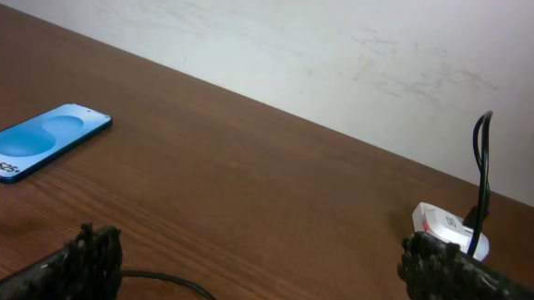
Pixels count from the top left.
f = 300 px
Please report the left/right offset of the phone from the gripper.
It's 10.8 in left.
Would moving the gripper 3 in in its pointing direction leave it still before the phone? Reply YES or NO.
YES
